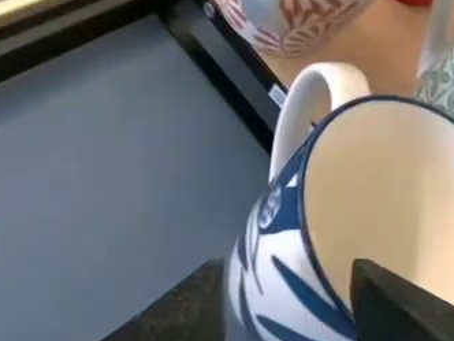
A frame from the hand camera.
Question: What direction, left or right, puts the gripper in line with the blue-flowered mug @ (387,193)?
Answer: Right

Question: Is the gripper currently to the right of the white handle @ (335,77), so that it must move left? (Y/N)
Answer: N

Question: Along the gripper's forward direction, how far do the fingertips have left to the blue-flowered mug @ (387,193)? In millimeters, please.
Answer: 33 mm

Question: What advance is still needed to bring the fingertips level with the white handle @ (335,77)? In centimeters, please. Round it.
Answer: 6 cm

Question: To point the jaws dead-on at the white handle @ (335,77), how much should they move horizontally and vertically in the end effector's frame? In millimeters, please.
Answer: 19 mm right; 43 mm up

